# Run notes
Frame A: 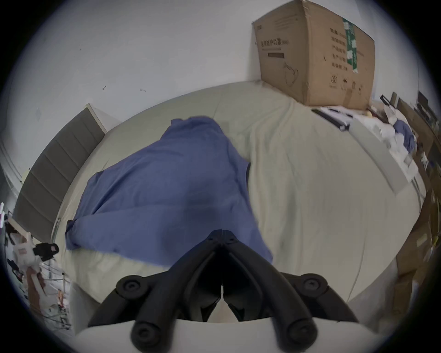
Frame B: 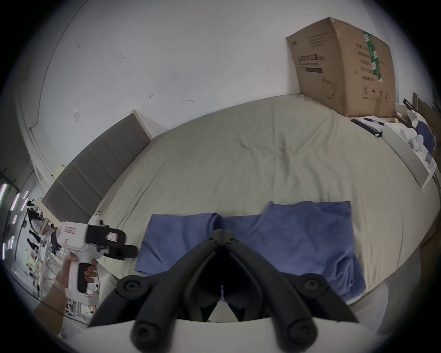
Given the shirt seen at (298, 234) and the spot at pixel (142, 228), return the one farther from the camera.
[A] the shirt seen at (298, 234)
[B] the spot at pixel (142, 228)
B
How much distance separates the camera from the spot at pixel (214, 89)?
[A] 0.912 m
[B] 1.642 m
A
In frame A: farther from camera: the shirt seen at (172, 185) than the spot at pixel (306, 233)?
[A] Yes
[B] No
A
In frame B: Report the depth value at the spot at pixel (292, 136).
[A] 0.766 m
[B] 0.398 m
B
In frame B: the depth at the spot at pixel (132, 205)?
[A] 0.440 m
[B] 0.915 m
A
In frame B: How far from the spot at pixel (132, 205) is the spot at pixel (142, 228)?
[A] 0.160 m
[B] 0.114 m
A
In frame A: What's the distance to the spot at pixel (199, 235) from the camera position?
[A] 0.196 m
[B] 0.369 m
A
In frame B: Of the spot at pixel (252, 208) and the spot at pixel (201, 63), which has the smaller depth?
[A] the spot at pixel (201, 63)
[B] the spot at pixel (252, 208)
B
